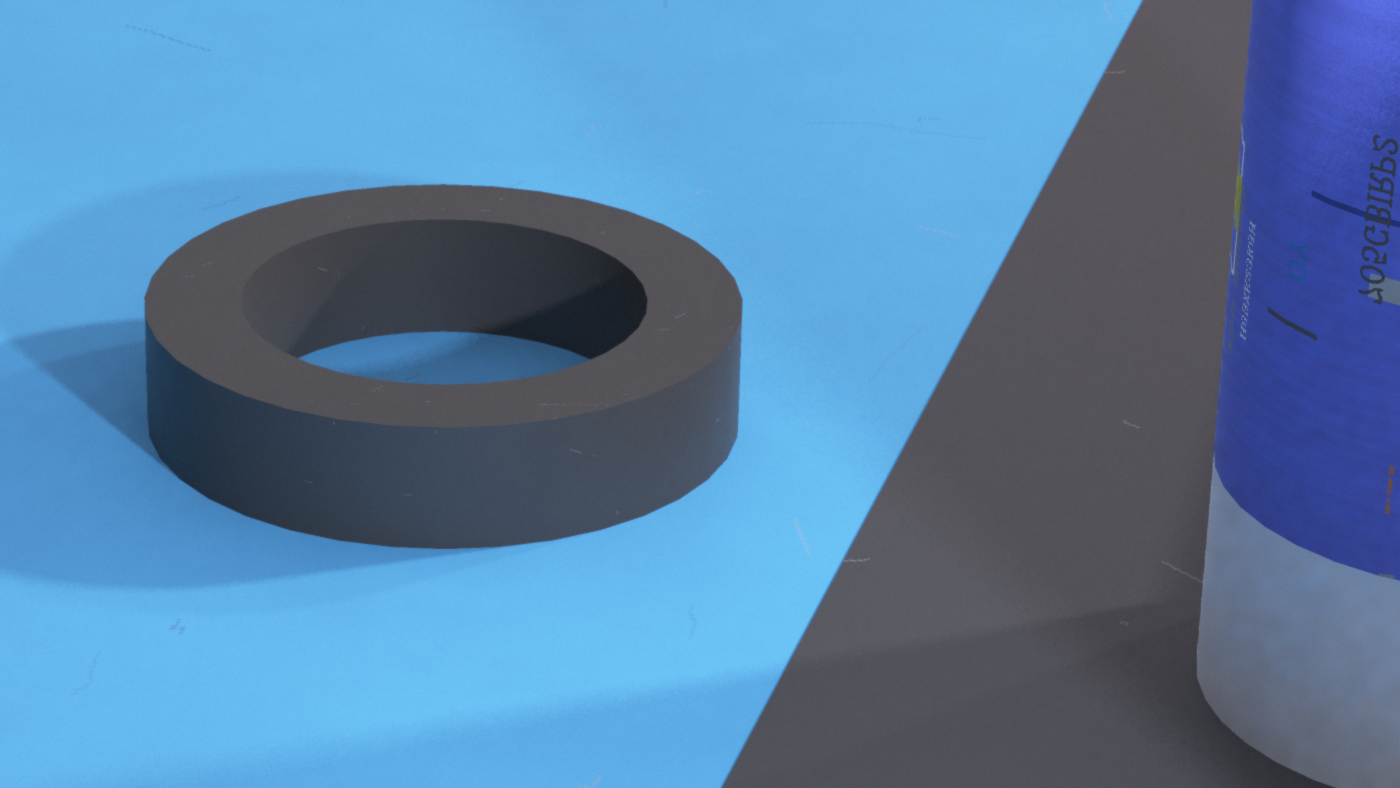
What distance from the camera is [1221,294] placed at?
2.971ft

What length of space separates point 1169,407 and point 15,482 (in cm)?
21.9

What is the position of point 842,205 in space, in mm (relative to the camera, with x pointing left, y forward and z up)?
(-30, 943, 40)

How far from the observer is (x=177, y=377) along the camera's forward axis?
808 millimetres

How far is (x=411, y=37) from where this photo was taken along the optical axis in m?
1.027

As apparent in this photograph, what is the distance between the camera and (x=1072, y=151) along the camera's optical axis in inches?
38.34

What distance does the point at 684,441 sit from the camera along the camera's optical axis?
811mm

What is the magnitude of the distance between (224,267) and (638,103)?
0.172 meters

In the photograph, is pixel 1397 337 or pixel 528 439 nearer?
pixel 1397 337

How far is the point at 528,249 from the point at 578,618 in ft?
0.387

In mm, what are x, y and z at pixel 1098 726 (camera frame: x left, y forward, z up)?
(-66, 742, -55)

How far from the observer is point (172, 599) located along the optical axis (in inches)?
30.48

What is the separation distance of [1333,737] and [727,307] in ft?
0.541

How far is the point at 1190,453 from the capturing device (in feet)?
2.749

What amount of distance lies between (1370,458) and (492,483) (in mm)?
168

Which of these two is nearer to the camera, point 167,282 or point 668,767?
point 668,767

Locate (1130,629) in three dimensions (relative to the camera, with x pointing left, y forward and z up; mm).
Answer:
(-75, 773, -41)

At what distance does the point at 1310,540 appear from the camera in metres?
0.713

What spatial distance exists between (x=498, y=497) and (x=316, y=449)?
0.033 meters

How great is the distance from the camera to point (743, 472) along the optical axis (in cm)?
82.6
